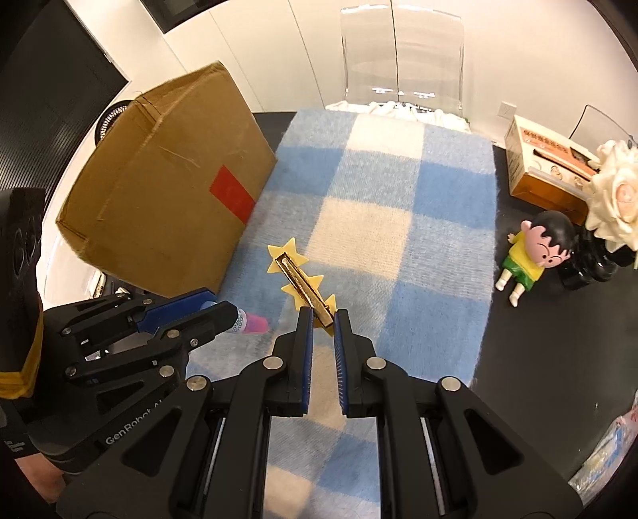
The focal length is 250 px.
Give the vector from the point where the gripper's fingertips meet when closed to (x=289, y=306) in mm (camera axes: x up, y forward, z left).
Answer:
(-35, 196, 42)

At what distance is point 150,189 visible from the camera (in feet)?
0.664

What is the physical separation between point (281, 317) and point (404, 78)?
3.662 ft

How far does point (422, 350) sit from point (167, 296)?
1.045 ft

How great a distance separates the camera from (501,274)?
0.267 meters

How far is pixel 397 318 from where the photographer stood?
287 mm

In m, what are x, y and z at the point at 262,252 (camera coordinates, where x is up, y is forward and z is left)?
(0.000, 0.361, 0.085)

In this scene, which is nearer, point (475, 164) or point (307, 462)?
point (307, 462)

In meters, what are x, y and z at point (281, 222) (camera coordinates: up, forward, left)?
(0.047, 0.372, 0.058)

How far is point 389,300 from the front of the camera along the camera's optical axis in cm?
29.7

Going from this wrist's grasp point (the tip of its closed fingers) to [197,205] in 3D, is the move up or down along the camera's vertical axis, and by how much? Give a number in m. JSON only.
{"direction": "up", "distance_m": 0.094}

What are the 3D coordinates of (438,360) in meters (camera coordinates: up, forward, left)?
(-0.132, 0.256, -0.146)

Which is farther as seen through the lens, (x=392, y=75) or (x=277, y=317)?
(x=392, y=75)

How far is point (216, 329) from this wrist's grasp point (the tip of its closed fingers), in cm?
6.4

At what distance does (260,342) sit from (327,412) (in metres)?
0.131

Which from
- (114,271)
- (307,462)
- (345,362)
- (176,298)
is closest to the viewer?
(345,362)

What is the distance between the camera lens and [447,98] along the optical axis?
0.704 meters

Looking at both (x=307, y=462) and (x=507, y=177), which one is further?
(x=507, y=177)

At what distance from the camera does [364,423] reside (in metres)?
0.249

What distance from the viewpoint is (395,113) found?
30.24 inches

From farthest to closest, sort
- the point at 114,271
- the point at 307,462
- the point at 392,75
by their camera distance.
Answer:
the point at 392,75 > the point at 307,462 > the point at 114,271

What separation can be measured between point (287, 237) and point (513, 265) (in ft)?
1.074

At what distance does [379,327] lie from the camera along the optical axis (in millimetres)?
289

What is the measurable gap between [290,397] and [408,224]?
301 millimetres

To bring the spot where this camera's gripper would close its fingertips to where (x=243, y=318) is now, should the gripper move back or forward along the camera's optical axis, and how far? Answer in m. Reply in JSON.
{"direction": "forward", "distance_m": 0.034}

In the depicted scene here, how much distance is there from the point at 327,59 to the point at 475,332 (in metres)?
1.237

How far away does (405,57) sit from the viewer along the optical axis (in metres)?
0.746
